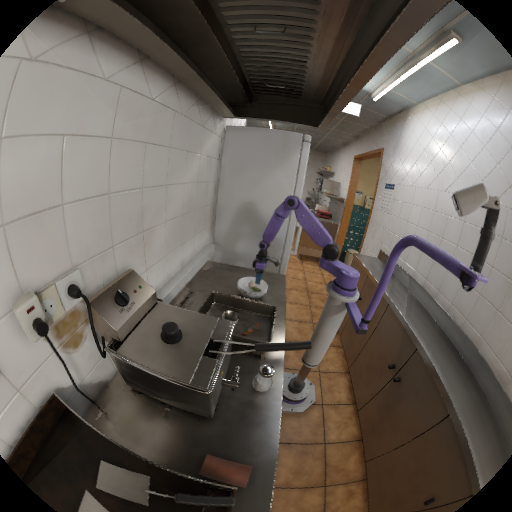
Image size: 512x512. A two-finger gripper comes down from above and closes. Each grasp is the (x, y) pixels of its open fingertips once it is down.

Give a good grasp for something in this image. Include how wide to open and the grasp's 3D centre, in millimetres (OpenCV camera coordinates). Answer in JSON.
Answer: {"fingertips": [[188, 490], [188, 507]], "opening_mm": 45, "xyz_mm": [-135, 485, 146]}

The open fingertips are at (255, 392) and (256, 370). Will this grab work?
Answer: No

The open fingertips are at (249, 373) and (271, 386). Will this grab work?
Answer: No

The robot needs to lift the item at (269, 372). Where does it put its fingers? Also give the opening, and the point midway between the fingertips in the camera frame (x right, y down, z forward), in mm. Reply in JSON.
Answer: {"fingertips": [[255, 370], [275, 376]], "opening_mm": 71, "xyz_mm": [32, 389, 563]}

